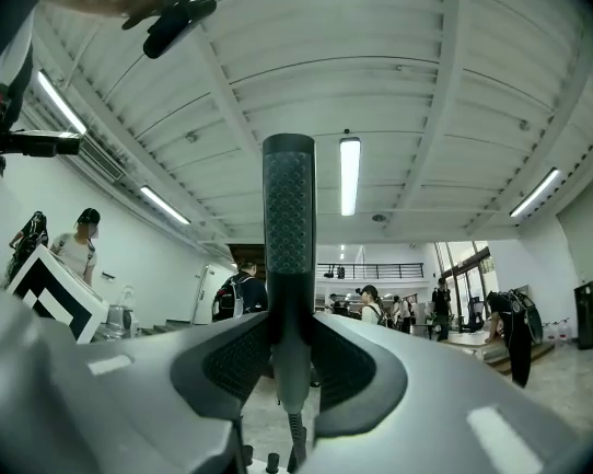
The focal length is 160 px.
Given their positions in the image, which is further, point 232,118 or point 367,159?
point 367,159

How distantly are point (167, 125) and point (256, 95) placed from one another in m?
1.237

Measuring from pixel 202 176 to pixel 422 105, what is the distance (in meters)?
3.034

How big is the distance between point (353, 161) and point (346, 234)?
6.517 feet

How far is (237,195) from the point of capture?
2761mm

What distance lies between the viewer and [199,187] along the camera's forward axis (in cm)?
264.8

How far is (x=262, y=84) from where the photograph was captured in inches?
46.07

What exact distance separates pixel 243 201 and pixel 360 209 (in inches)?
82.14

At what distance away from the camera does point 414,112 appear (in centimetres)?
116.9

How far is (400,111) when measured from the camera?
3.942 ft

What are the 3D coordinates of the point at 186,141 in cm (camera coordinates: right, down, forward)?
(-145.6, -125.4, 176.5)

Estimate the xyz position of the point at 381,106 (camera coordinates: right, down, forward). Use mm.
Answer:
(804, -1228, 1216)

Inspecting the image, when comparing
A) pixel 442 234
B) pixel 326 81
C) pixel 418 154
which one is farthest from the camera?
pixel 442 234

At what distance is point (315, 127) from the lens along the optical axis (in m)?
1.541

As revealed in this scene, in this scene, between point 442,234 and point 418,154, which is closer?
point 418,154

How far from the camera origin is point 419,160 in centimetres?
154.2

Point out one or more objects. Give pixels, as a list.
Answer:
- white ribbed ceiling (440, 90)
- white wall (154, 265)
- railed mezzanine (374, 272)

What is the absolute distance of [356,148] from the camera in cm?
137.0
